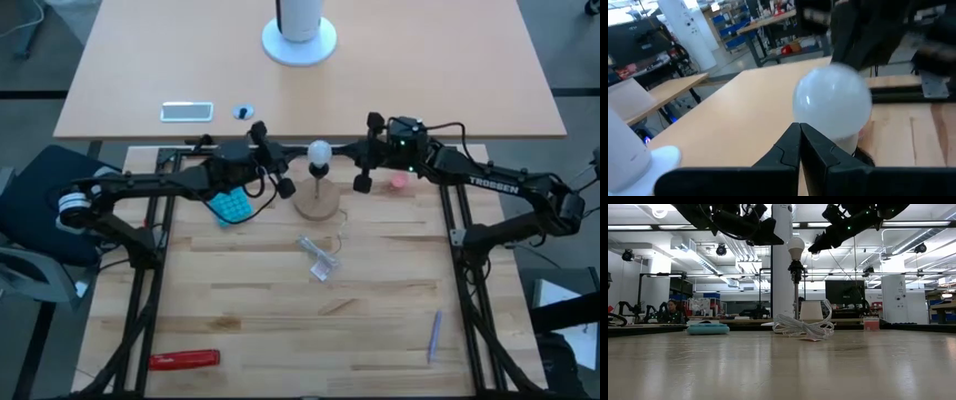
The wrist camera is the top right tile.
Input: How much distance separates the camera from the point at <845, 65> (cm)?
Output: about 16.4 cm
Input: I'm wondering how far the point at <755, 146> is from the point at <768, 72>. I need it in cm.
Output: about 64.9 cm
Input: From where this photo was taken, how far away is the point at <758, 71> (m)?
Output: about 1.218 m
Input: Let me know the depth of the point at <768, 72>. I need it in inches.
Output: about 43.9 in
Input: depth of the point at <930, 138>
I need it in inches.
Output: about 15.0 in
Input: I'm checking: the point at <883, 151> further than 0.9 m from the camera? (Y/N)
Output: N
